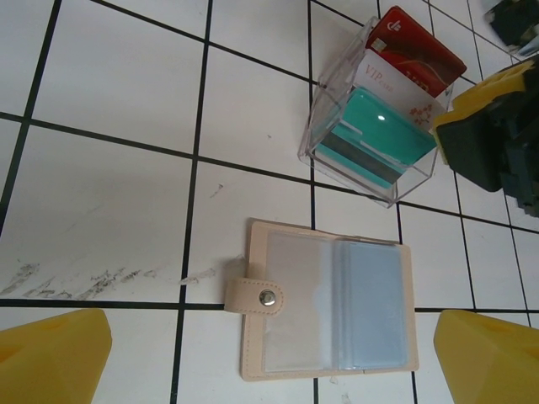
- I need the width of the tan card holder at (328, 307). (Unit: centimeters) Round it.
- 10 centimeters
- Looking at this photo, what's the depth of the tan card holder at (328, 307)? (Unit: centimeters) Round it.
- 25 centimeters
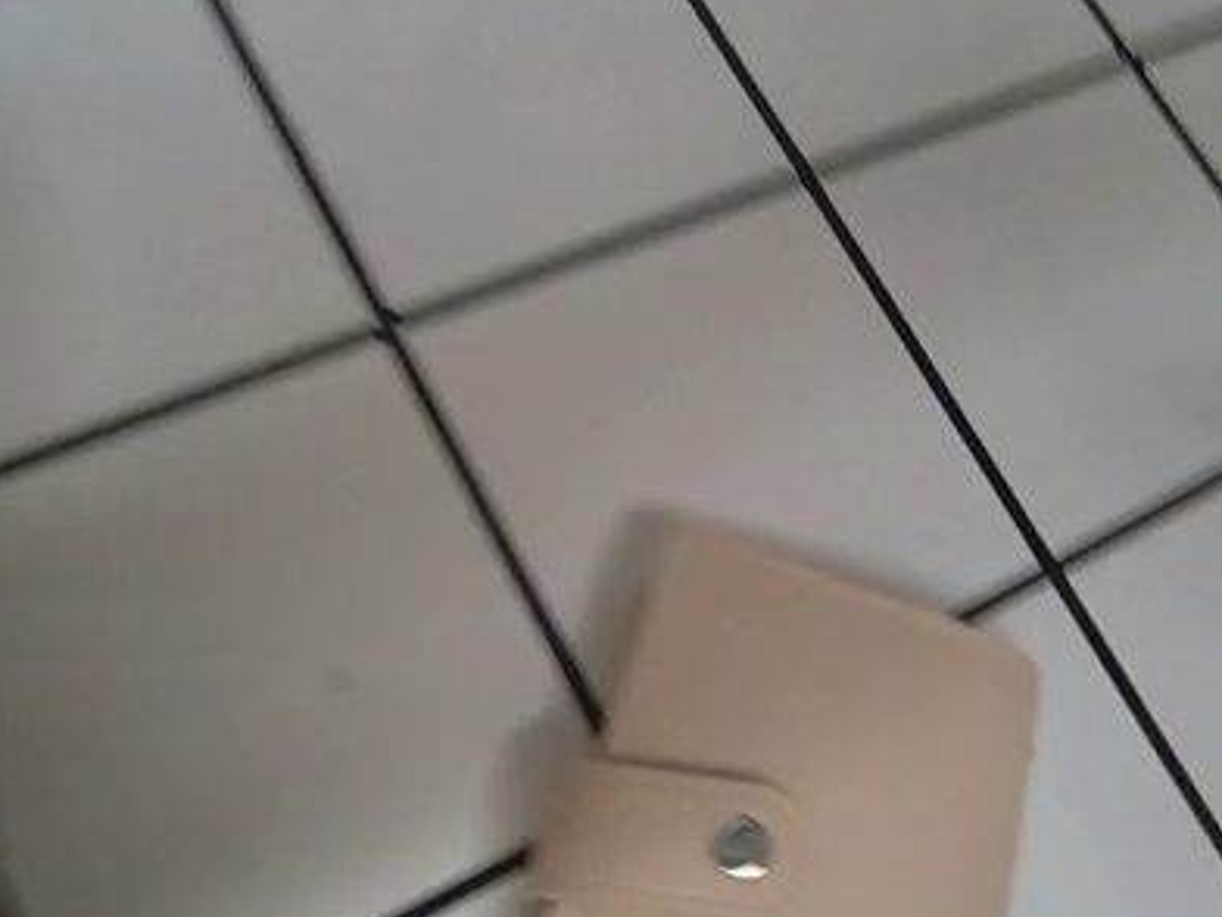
- Looking at this photo, what's the depth of the snap strap at (693, 846)? (Unit: centimeters) Round it.
- 21 centimeters
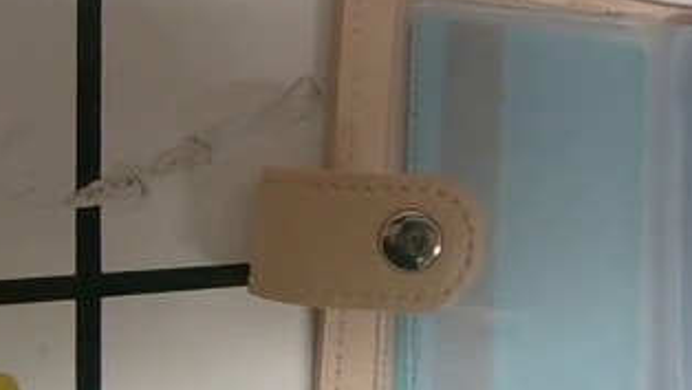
- Looking at this photo, what's the depth of the holder at (618, 250)? (Unit: centimeters) Round it.
- 18 centimeters
